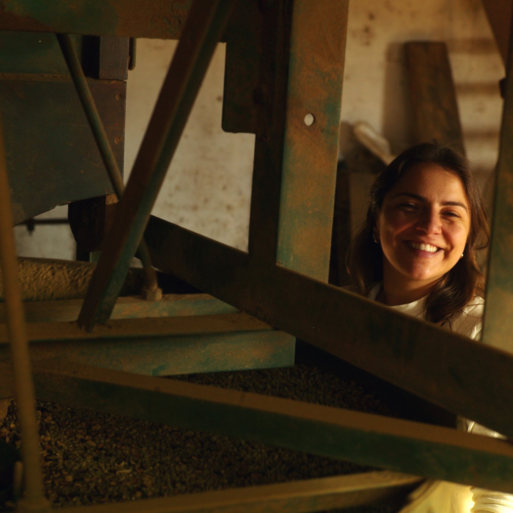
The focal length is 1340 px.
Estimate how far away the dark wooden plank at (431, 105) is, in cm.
436.6
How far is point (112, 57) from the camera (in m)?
2.11
